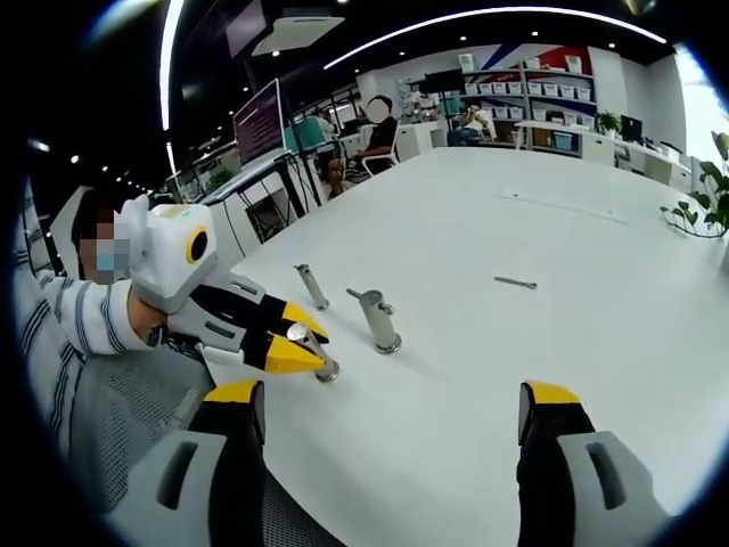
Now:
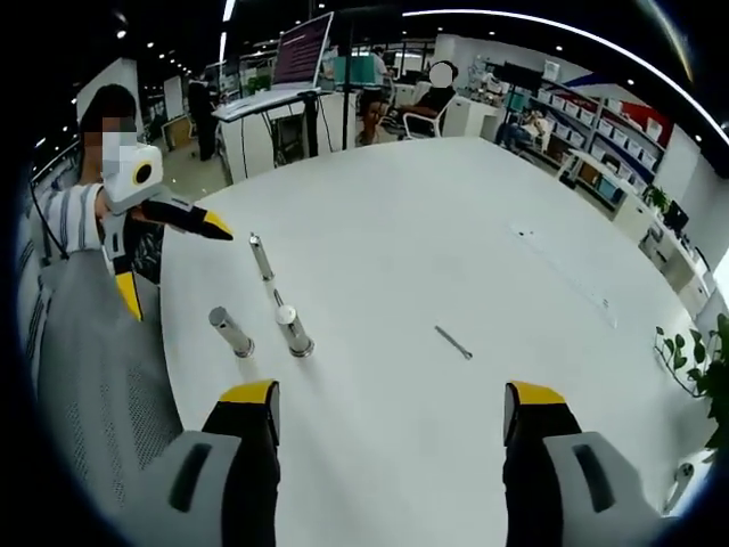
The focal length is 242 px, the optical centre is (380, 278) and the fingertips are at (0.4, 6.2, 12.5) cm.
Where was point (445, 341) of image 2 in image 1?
[508, 285]
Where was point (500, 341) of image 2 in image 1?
[550, 267]
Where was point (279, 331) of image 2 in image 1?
[360, 340]
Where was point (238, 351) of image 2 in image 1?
[322, 375]
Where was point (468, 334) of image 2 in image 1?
[524, 272]
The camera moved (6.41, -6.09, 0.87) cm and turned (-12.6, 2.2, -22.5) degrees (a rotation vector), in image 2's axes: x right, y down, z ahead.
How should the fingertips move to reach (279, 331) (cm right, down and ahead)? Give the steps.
Same point in image 1: (360, 340)
Lens distortion: too large to triangulate
Depth by eye: about 24.0 cm
Right of the camera: about -10.8 cm
Down from the camera: about 5.6 cm
From the fingertips = (right, down, depth) - fingertips = (-10.8, 5.6, 24.0) - (0.4, 6.2, 12.5) = (-11.2, -0.6, 11.5) cm
Between the fingers? no
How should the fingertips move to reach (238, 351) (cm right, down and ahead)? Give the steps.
Same point in image 1: (322, 375)
Lens distortion: too large to triangulate
Depth by eye: about 21.1 cm
Right of the camera: about -14.6 cm
Down from the camera: about 7.5 cm
From the fingertips = (right, down, depth) - fingertips = (-14.6, 7.5, 21.1) - (0.4, 6.2, 12.5) = (-15.0, 1.3, 8.6) cm
Between the fingers? no
